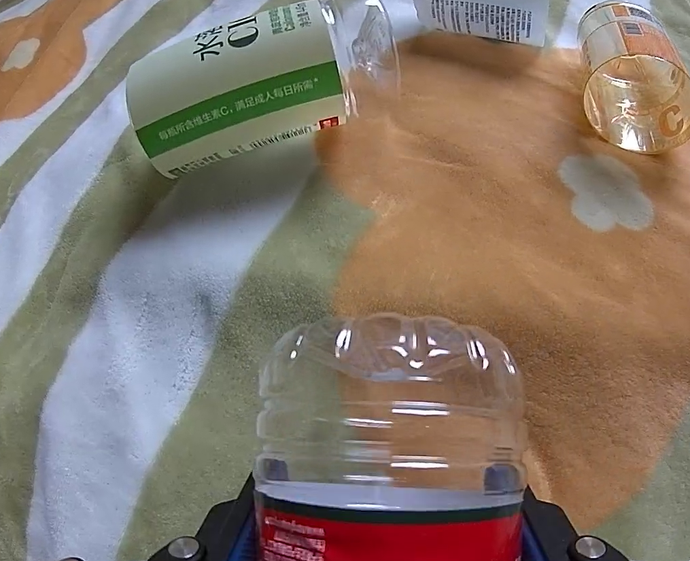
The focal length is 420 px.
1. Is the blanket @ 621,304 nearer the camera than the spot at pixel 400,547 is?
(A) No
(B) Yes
A
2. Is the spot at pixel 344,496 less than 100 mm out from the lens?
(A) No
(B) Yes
B
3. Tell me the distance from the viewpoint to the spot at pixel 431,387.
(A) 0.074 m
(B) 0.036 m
A
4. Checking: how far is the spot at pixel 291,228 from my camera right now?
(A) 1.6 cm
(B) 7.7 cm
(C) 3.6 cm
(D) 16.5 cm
D
